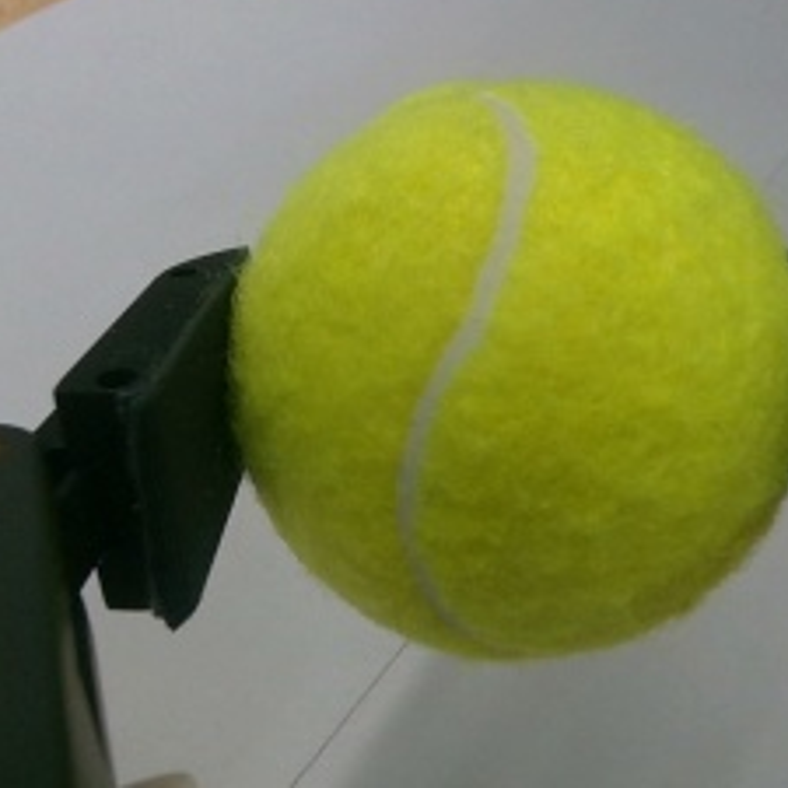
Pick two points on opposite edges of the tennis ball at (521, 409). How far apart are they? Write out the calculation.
Physical span ≈ 6.4 cm
Endpoints: (521, 85), (521, 656)
Span in pixels = 656 − 85 = 571 px
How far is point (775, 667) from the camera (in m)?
0.175
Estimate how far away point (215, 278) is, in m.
0.098
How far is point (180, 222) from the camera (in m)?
0.253
